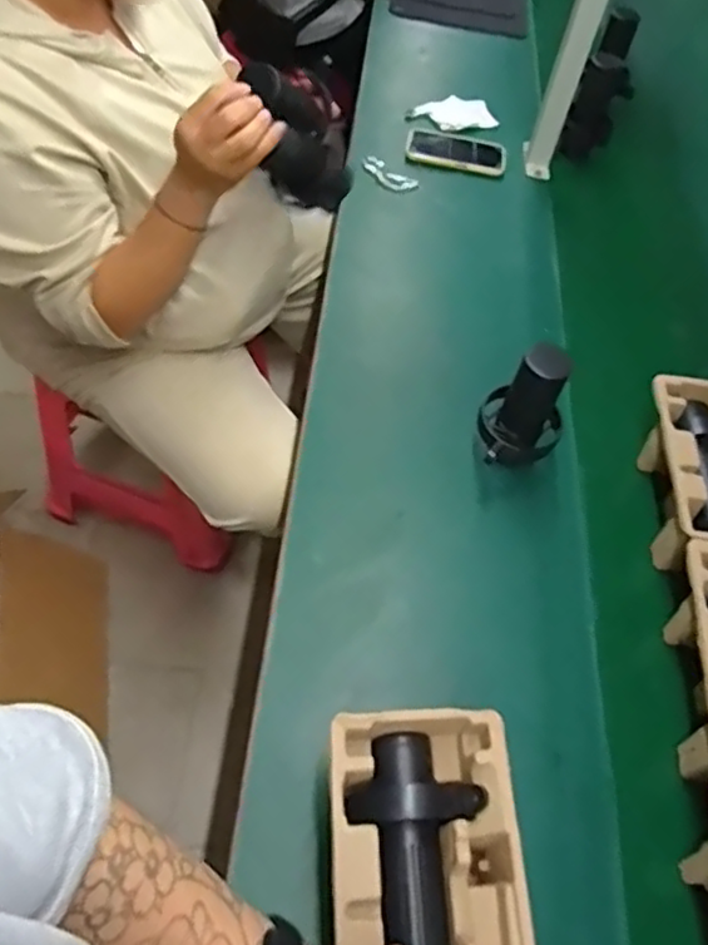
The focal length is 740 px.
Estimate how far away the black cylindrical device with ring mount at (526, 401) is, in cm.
86.4
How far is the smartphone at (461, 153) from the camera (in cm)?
131.3
